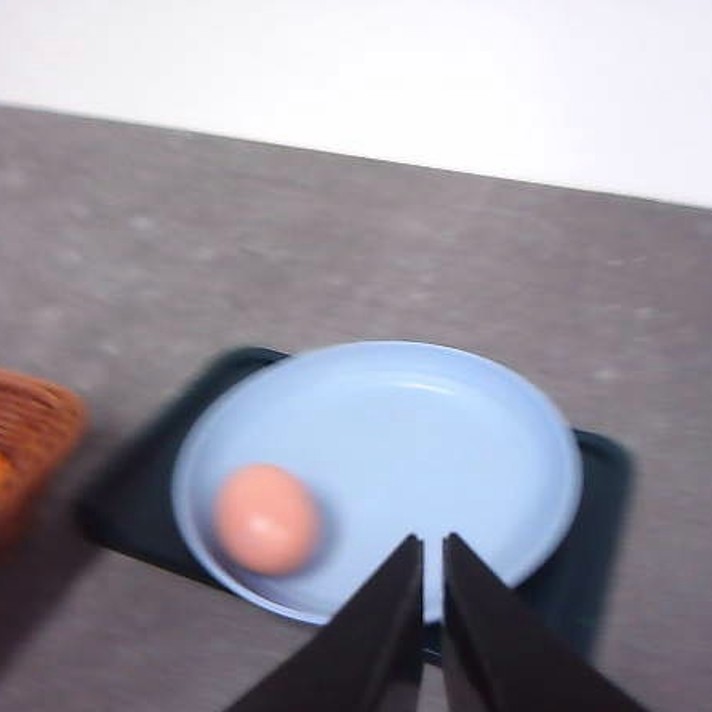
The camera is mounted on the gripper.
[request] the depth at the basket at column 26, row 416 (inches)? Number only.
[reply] 14.2
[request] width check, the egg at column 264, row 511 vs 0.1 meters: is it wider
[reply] no
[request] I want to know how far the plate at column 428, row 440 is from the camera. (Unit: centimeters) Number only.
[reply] 41.0
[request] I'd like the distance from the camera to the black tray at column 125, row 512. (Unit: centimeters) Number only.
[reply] 37.1
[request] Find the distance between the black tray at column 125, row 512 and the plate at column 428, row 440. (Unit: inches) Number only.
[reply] 6.4
